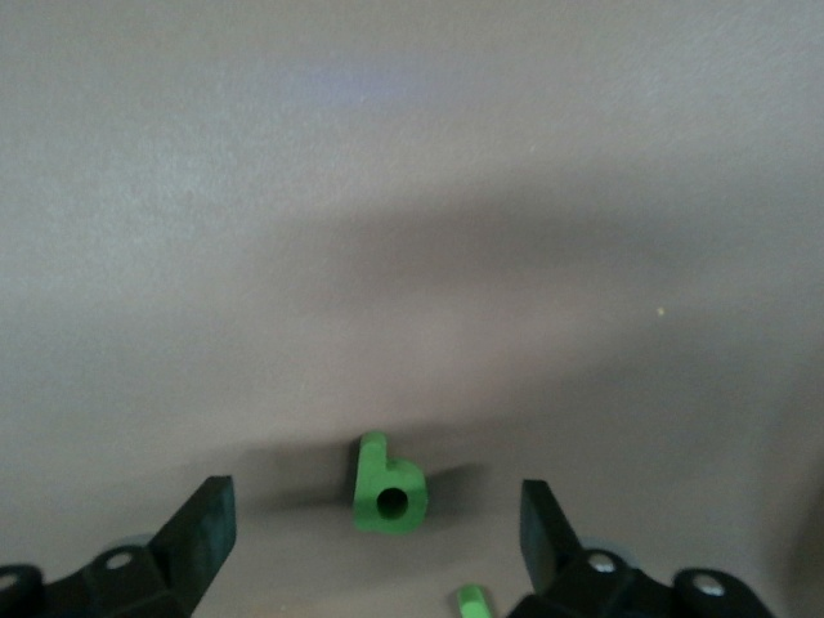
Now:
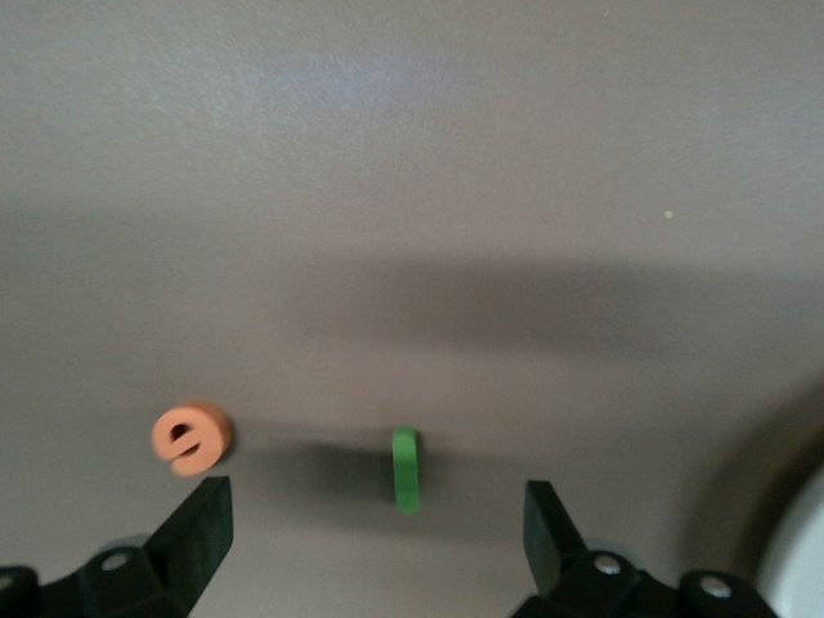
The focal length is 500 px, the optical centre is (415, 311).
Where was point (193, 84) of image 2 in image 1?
[157, 342]
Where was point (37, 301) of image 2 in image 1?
hidden
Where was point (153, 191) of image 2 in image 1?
[153, 450]
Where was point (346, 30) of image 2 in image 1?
[286, 246]
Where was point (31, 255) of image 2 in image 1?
[57, 544]
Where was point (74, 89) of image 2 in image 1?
[48, 383]
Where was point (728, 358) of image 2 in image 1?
[771, 425]
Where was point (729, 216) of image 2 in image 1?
[725, 293]
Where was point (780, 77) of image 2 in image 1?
[729, 149]
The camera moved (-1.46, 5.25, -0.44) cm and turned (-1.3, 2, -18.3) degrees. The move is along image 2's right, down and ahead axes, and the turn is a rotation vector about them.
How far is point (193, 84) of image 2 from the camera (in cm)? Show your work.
Same point in image 1: (157, 342)
Lens distortion: small
With the camera's turn undone = (157, 342) rotated by (1.3, -2, 18.3) degrees = (140, 244)
Shift in y = 244 − 84 = 160 px
Pixels from centre = 244 − 311 = -67 px
Depth = (focal length × move down − pixels from centre × move ahead) ÷ shift = (500 × 5.25 − (-67) × (-0.44)) ÷ 160 = (2625 − 29.48) ÷ 160 = 2595.52 ÷ 160 = 16.2 cm
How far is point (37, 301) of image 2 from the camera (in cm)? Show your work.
Same point in image 1: hidden, so can't triangulate
Depth ≈ 17.7 cm
